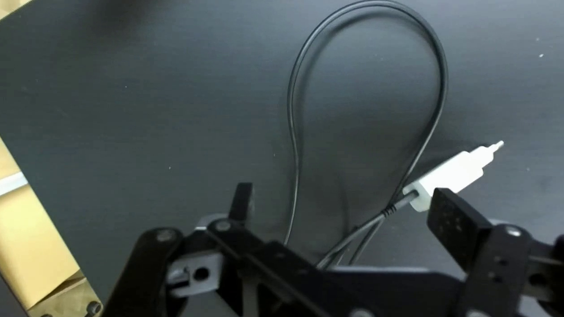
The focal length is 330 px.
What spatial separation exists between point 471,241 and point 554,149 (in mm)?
228

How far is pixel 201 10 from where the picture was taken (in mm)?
308

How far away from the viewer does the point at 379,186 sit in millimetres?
331

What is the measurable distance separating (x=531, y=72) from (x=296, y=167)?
21.6 cm

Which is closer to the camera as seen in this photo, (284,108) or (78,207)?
(284,108)

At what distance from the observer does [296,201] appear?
0.358 meters

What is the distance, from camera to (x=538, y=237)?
0.313 meters

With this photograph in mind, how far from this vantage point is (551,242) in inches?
12.27

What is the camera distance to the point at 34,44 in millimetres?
357

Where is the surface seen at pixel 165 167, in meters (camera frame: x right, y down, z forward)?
(-0.134, 0.011, 0.378)

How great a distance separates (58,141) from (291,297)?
0.422m

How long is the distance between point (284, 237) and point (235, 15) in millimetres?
239

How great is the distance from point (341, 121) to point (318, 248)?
0.491ft

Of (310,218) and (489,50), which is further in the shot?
(310,218)

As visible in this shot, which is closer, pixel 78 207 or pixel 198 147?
pixel 198 147

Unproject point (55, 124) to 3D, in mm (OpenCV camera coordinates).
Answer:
(-268, -41, 389)

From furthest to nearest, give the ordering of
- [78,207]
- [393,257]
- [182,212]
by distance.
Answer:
[78,207], [182,212], [393,257]

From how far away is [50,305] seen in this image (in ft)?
5.755

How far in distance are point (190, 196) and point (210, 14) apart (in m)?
0.199

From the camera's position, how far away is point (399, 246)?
349mm

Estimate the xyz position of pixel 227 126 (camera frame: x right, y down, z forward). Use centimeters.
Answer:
(-5.6, -3.3, 34.4)

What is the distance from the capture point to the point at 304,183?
348mm

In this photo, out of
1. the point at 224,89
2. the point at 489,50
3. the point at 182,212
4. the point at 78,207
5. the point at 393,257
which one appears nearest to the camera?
the point at 489,50
